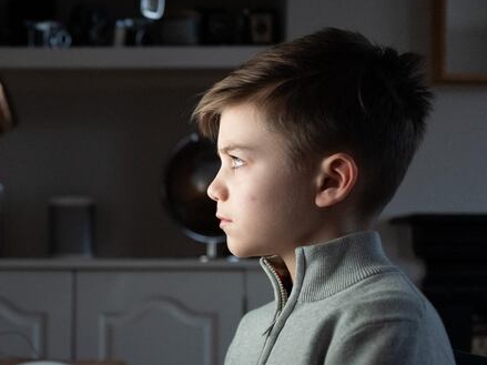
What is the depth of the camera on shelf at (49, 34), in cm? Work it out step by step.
Edges: (27, 35), (70, 35)
True size ≈ 11.7 cm
Size in pixels = 70 − 27 = 43 px
Focal length ≈ 910 px
Distance from the camera = focal length × true size / size in pixels = 910 × 11.7 / 43 = 247.6 cm
